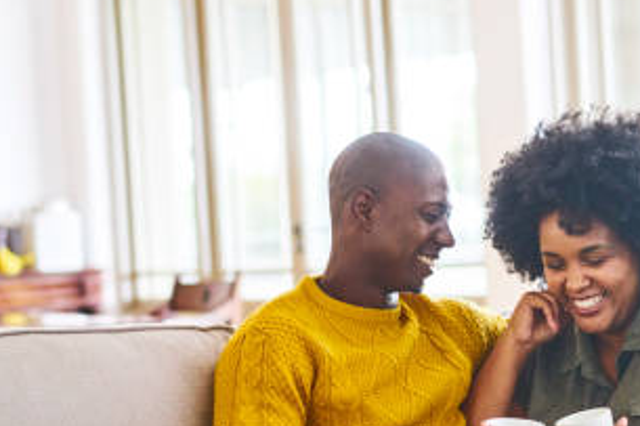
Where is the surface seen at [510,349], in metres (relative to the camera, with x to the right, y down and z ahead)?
(0.29, 0.21, 2.02)

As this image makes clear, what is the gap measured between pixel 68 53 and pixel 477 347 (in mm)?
5071

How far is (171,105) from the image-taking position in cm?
657

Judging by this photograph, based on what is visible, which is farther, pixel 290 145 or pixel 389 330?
pixel 290 145

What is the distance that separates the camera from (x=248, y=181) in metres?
6.18

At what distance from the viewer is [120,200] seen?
22.5 feet

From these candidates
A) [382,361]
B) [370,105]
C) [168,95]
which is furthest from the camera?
[168,95]

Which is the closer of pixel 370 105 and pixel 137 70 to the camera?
pixel 370 105

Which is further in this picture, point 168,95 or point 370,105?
point 168,95

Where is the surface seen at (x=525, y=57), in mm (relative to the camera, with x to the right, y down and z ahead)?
(717, -541, 4632)

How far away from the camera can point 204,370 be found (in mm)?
2040

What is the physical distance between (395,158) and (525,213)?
27cm

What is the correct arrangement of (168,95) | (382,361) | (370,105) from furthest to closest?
(168,95) > (370,105) > (382,361)

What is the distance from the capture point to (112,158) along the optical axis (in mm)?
6848

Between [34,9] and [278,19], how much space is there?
1.57 metres

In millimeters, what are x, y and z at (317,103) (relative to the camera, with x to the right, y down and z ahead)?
(-8, -473, 5821)

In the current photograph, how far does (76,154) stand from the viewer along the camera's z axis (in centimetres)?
686

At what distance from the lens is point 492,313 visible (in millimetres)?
2197

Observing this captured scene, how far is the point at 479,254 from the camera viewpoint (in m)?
5.28

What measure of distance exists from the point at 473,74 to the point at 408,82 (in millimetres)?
297

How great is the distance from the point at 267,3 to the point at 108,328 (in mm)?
4102

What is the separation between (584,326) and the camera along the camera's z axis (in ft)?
6.44

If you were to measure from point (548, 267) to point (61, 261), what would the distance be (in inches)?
193
